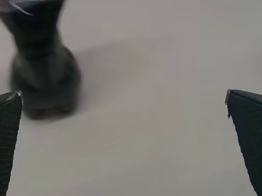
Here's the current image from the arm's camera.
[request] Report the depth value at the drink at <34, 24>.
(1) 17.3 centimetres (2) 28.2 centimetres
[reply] 1
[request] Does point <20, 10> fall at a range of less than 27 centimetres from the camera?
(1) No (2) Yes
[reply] 2
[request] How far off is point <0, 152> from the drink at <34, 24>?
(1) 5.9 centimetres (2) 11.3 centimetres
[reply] 2
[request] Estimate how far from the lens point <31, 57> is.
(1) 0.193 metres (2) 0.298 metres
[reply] 1
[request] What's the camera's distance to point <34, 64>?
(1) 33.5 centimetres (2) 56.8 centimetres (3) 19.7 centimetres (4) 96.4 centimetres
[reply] 3
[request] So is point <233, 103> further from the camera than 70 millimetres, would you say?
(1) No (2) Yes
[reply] 2
